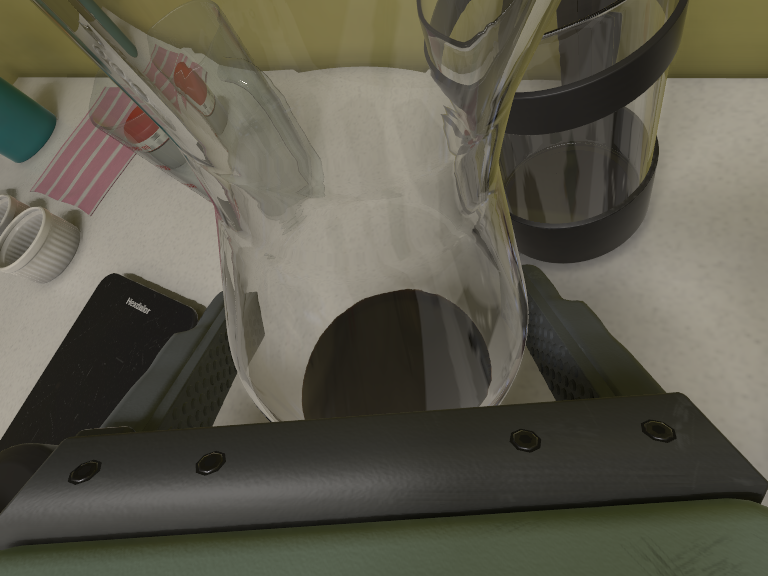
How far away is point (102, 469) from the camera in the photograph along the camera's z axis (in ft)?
0.231

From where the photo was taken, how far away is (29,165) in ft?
2.357

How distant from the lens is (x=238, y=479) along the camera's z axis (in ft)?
0.217

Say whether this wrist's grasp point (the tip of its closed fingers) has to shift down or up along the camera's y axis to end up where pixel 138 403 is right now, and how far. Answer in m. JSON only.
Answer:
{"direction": "down", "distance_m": 0.023}

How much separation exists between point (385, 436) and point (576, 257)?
0.795 ft

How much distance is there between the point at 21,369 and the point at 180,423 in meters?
0.535

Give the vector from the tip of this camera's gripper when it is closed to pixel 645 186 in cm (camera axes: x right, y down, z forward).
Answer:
(14.6, -6.0, 7.3)

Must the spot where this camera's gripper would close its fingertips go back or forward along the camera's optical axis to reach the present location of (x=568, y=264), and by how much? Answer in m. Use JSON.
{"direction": "forward", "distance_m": 0.124}

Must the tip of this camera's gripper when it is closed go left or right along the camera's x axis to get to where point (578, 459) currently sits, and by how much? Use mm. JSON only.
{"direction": "right", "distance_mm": 31}

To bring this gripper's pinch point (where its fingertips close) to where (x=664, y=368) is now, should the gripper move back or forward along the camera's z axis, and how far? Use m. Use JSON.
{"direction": "forward", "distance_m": 0.079}

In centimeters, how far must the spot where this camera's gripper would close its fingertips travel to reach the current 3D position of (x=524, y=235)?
14.5

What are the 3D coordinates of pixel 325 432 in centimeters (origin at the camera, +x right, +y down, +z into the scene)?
(-1.0, 2.5, 7.3)

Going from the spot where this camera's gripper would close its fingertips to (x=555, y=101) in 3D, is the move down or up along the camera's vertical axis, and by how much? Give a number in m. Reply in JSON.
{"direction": "up", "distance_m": 0.077}

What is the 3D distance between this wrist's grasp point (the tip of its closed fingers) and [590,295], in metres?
0.173

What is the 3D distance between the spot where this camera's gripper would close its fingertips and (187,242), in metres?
0.370

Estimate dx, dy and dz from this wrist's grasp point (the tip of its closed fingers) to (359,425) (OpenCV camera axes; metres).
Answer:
(-0.002, 0.019, -0.090)

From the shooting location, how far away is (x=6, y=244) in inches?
21.59

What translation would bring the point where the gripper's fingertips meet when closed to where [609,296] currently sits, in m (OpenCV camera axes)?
(0.143, 0.001, 0.106)

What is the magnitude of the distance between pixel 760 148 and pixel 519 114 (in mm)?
201

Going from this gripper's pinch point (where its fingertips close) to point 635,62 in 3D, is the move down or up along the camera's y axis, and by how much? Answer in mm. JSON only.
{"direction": "up", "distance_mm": 87}
